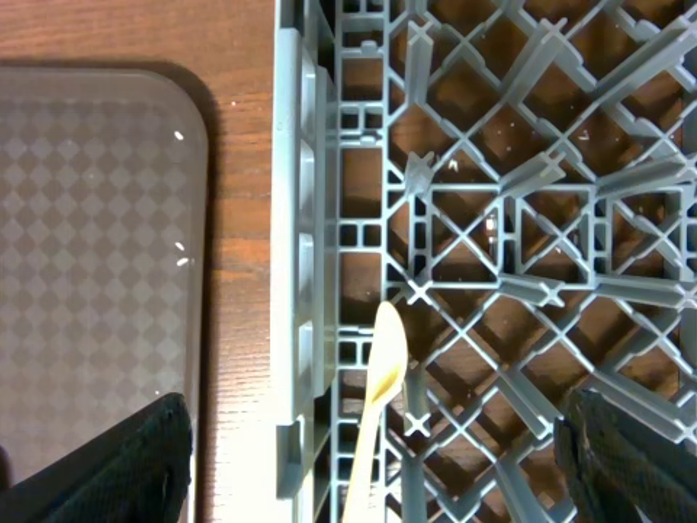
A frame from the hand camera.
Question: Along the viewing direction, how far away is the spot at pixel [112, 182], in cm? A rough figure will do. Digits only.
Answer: 30

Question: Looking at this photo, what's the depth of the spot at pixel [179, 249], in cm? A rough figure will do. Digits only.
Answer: 30

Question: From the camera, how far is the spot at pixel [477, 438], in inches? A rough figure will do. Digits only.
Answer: 11

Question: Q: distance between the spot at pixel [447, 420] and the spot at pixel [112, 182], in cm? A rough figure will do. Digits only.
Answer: 25

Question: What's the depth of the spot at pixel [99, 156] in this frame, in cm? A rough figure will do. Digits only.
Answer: 30

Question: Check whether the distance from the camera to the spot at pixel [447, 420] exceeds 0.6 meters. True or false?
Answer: False.

